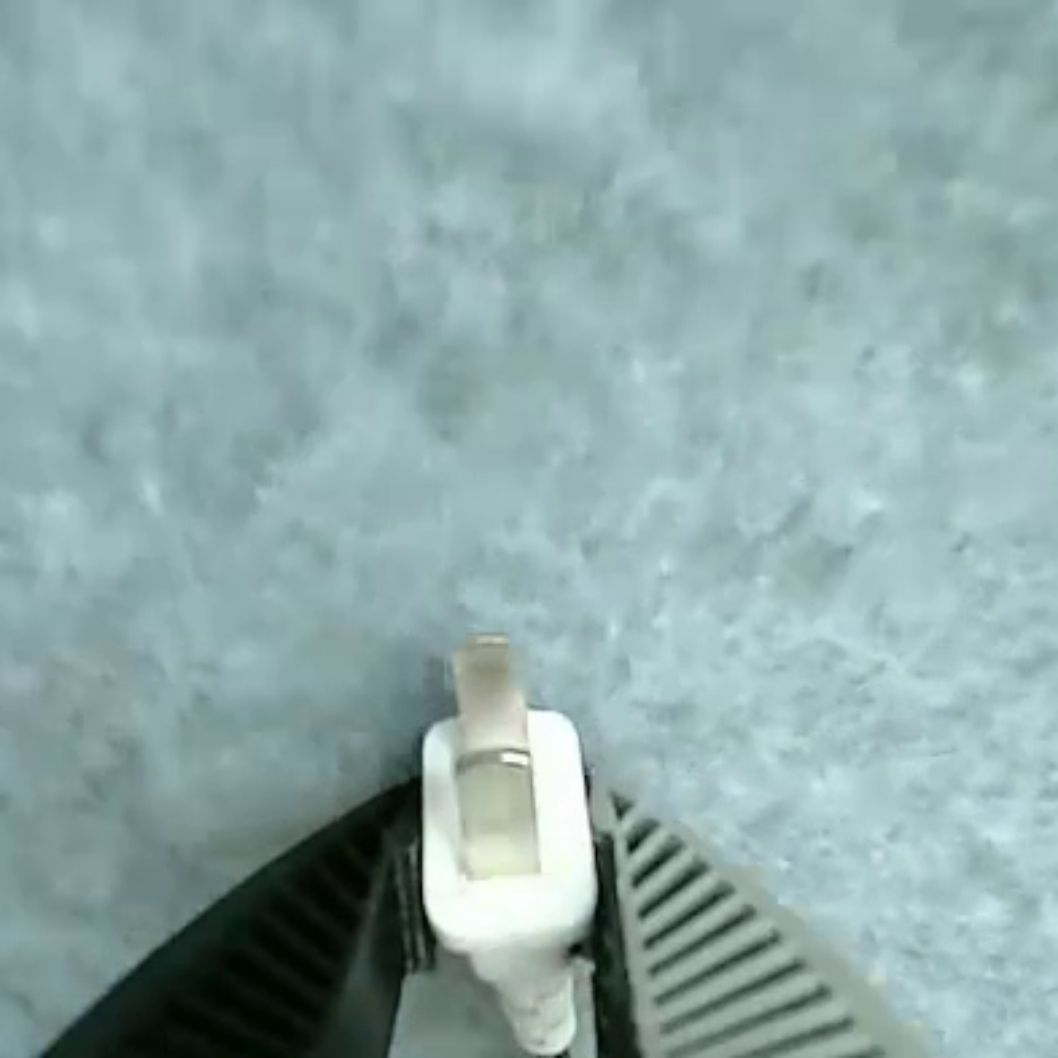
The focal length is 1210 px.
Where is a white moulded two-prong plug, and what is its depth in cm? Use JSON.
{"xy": [502, 806], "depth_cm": 10.5}
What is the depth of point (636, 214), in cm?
9.1
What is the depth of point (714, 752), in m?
0.121
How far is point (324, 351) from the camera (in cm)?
9.8
